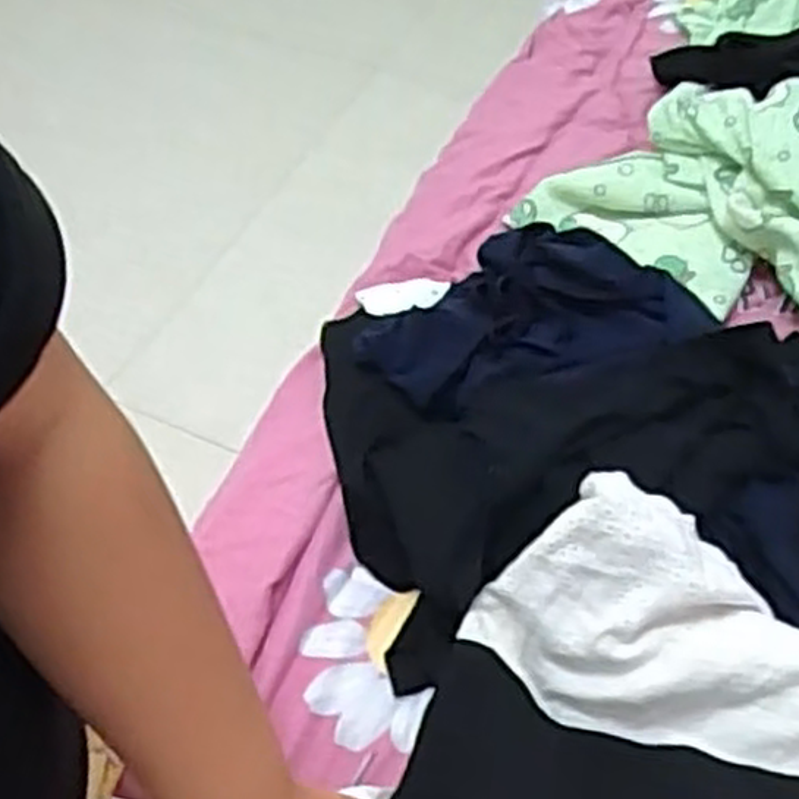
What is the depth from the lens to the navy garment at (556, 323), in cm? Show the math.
Edges: (366, 370), (656, 270)
Actual size across the line of sight ≈ 24.0 cm
Size in the image = √((656 − 366)² + (370 − 270)²) = 307 px
Focal length ≈ 1060 px
Distance = focal length × actual size ÷ size in the image = 1060 × 24.0 ÷ 307 = 82.9 cm
